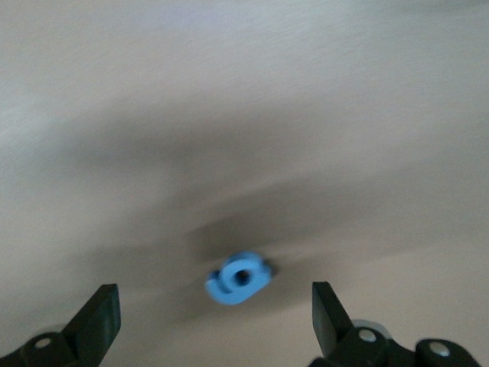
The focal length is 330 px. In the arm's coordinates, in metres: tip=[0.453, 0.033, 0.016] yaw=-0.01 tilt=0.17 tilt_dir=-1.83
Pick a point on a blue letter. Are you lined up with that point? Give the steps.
Blue letter: at (238, 277)
Where the gripper would land: (219, 264)
Gap right in the image ≈ 0.010 m
Gap up in the image ≈ -0.008 m
Image right, in the arm's axes = (cos(yaw), sin(yaw)) = (cos(-0.01), sin(-0.01)) = (1.000, -0.010)
Image up, in the arm's axes = (-sin(yaw), cos(yaw)) = (0.010, 1.000)
Move = gap right · image right + gap up · image up = 0.010 · (1.000, -0.010) + (-0.008) · (0.010, 1.000) = (0.010, -0.008) m
Target = tip + move = (0.453, 0.033) + (0.010, -0.008) = (0.463, 0.025) m
Length of the move = √(0.010² + (-0.008)²) = 0.013 m
Lined up (within 0.02 m)? 0.013 < 0.02, so yes
